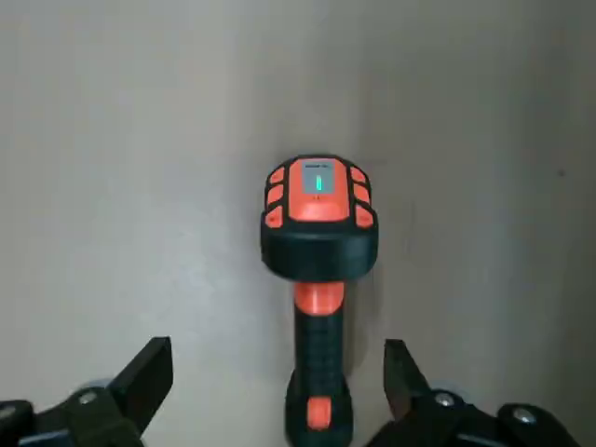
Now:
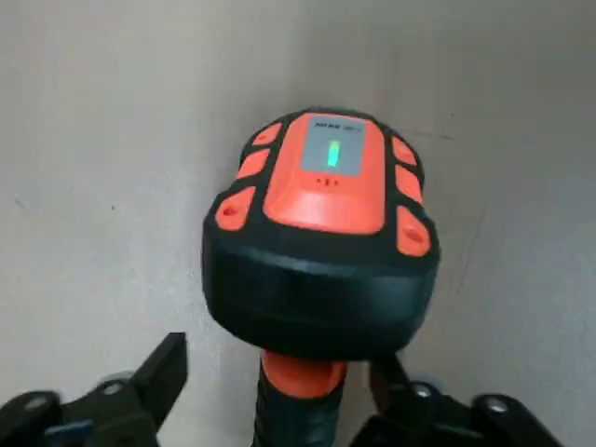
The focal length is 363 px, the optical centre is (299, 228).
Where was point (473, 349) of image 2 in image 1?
[424, 292]
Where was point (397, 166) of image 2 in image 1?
[354, 184]
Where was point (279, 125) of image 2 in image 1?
[283, 168]
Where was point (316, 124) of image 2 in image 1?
[305, 166]
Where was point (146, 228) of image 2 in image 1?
[203, 244]
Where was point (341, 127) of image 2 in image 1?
[320, 166]
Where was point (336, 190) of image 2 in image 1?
[323, 201]
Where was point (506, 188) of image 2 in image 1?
[424, 188]
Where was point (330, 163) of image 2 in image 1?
[318, 188]
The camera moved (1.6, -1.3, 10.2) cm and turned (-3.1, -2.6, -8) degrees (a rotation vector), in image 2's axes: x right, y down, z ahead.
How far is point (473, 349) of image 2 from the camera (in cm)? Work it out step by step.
In image 1: (424, 292)
Lens distortion: small
With the camera's turn undone = (424, 292) rotated by (3.1, 2.6, 8) degrees = (433, 291)
Disparity in y = 291 − 349 = -58 px
Pixels from centre = 291 − 228 = 63 px
Depth = (focal length × move down − pixels from centre × move ahead) / disparity = (363 × (-1.3) − 63 × 10.2) / (-58) = (-471.9 − 642.6) / (-58) = -1114.5 / (-58) = 19.2 cm
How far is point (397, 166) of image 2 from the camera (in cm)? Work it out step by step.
In image 1: (354, 184)
Lens distortion: small
With the camera's turn undone = (354, 184) rotated by (3.1, 2.6, 8) degrees = (378, 173)
Disparity in x = 378 − 397 = -19 px
Pixels from centre = 378 − 299 = 79 px
Depth = (focal length × move right − pixels from centre × move ahead) / disparity = (363 × 1.6 − 79 × 10.2) / (-19) = (580.8 − 805.8) / (-19) = -225 / (-19) = 11.8 cm
